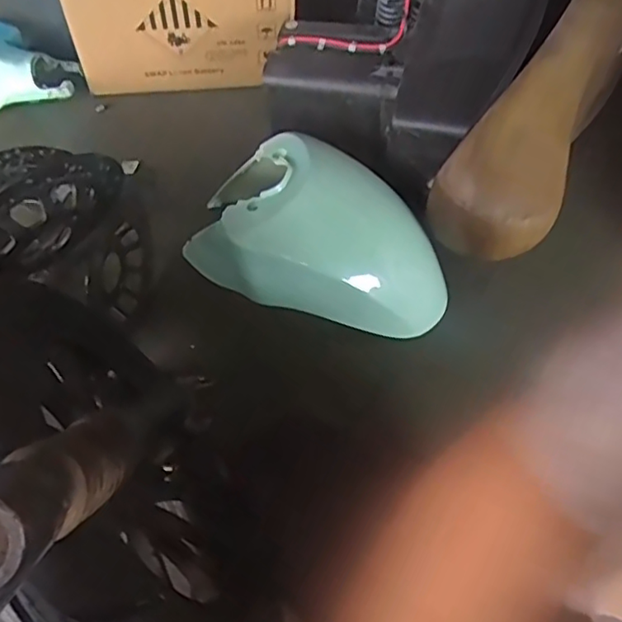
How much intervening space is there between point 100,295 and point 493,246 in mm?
577

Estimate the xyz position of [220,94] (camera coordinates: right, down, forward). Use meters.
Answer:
(-0.157, -0.377, 1.038)

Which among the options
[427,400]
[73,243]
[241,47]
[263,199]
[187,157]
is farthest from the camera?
[187,157]

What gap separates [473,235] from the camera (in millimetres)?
902

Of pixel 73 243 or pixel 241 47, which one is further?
pixel 241 47

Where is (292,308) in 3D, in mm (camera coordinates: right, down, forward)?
(-27, -3, 876)

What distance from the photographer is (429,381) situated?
2.886 ft

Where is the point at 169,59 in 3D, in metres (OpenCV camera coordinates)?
(-0.242, -0.430, 1.020)

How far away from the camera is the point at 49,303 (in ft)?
2.02

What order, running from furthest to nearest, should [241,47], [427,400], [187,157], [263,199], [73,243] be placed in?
[187,157] > [241,47] > [427,400] > [263,199] > [73,243]

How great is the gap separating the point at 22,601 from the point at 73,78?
940 millimetres

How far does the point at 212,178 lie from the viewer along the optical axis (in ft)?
3.77

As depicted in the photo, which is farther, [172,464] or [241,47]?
[241,47]

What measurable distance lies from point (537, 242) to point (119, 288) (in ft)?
2.02

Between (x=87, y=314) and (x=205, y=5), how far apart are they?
1.838 feet

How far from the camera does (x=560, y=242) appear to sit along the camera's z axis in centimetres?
88.1

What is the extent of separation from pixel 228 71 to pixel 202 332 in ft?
1.51

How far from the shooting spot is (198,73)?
1.04 meters

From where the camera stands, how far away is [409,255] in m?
0.90

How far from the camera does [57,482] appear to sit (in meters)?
0.27

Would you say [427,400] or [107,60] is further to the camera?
[107,60]

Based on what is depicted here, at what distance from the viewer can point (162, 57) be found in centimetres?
101.6

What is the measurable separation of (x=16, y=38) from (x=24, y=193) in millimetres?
769
